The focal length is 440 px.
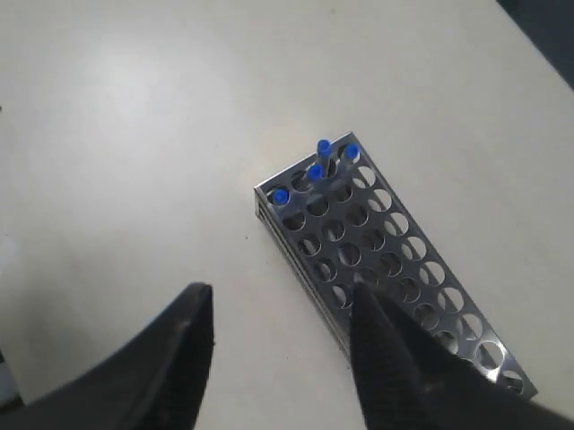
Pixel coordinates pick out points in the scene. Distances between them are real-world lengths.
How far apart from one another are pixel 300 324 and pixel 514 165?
296mm

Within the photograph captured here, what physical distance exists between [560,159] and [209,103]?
40.1cm

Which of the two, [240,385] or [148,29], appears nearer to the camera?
[240,385]

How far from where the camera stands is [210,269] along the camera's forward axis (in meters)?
0.455

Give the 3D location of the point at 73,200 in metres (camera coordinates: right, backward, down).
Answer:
(-0.223, -0.470, 0.004)

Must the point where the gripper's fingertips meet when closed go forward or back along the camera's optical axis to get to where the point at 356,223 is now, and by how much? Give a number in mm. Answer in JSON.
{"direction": "forward", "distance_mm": 268}

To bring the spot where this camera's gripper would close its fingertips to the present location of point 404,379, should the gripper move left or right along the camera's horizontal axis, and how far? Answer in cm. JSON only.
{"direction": "right", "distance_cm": 2.1}

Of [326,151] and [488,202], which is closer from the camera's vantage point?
[326,151]

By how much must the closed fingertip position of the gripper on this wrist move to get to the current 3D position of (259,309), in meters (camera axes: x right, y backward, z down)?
(-0.026, -0.328, 0.083)

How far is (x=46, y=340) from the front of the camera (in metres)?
0.432

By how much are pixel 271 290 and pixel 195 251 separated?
0.289ft

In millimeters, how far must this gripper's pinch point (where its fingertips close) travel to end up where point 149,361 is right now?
49

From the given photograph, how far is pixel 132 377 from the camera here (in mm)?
72

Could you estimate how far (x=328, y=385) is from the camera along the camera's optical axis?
430mm

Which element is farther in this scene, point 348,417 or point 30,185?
point 30,185

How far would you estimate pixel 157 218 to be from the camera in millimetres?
468

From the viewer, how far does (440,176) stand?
492 millimetres

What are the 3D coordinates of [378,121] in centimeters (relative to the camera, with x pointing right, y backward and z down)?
(10.7, -50.7, -8.6)

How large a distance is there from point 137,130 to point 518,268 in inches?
17.17

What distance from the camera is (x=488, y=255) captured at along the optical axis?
0.471m

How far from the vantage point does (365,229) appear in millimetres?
385

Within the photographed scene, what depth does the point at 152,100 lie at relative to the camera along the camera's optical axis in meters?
0.503

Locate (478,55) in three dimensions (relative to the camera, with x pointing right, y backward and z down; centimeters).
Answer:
(23.0, -53.3, -16.8)

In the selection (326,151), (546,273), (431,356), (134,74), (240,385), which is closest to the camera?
(431,356)

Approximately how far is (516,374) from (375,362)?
33.3 cm

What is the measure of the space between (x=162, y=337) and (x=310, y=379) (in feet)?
1.249

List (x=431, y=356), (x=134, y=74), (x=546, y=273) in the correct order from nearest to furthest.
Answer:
(x=431, y=356) < (x=546, y=273) < (x=134, y=74)
